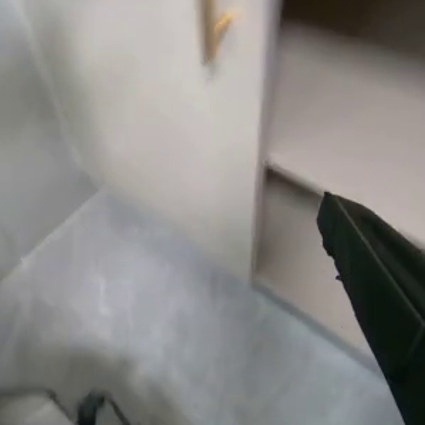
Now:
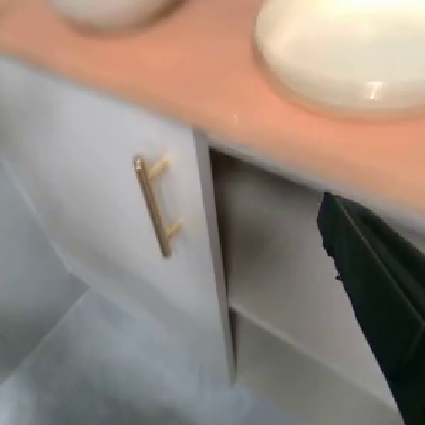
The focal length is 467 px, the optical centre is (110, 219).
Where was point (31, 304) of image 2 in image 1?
[38, 192]
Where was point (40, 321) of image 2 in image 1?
[45, 216]
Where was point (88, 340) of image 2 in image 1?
[95, 241]
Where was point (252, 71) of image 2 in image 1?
out of view
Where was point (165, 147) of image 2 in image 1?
out of view
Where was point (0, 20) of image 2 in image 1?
out of view
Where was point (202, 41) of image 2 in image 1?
out of view
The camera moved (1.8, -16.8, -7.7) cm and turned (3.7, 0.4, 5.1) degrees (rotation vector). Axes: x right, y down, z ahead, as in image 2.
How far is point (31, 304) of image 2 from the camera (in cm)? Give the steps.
In image 1: (38, 192)
Lens distortion: small
With the camera's turn undone = (38, 192) rotated by (-3.7, -0.4, -5.1) degrees = (34, 229)
Disparity in y = 229 - 304 = -75 px
Pixels from centre = 229 - 219 = 10 px
Depth = (focal length * move down - pixels from centre * move ahead) / disparity = (467 * (-16.8) - 10 * (-7.7)) / (-75) = (-7845.6 - (-77)) / (-75) = -7768.6 / (-75) = 103.6 cm
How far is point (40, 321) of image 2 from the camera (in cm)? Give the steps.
In image 1: (45, 216)
Lens distortion: small
With the camera's turn undone = (45, 216) rotated by (-3.7, -0.4, -5.1) degrees = (43, 252)
Disparity in y = 252 - 321 = -69 px
Pixels from centre = 252 - 219 = 33 px
Depth = (focal length * move down - pixels from centre * move ahead) / disparity = (467 * (-16.8) - 33 * (-7.7)) / (-69) = (-7845.6 - (-254.1)) / (-69) = -7591.5 / (-69) = 110.0 cm
